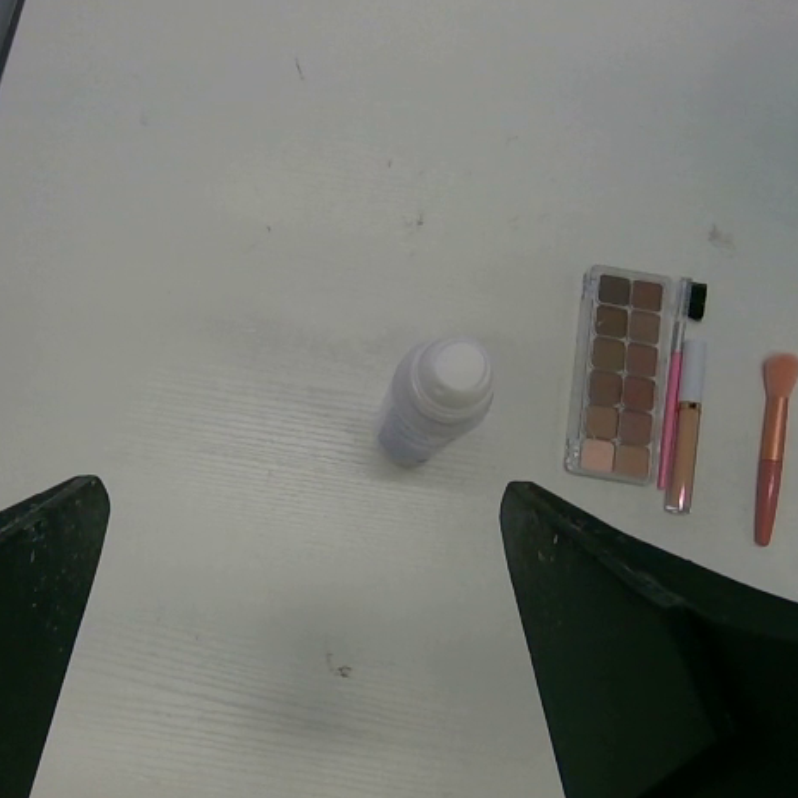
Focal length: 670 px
Looking at this photo, which side of the white bottle at <441, 391> holds the eyeshadow palette, left or right?
A: right
B: left
A
Would shifting the white bottle at <441, 391> to the left, in the camera's view, reduce its clearance from the eyeshadow palette?
A: no
B: yes
A
If the true camera distance of the eyeshadow palette were mistakenly recorded as the distance of the white bottle at <441, 391>, would the recorded value for the white bottle at <441, 391> be too high or too low?
A: too high
B: too low
A
If the camera were focused on the eyeshadow palette, would switching to the white bottle at <441, 391> mean focusing farther away?
A: yes
B: no
B
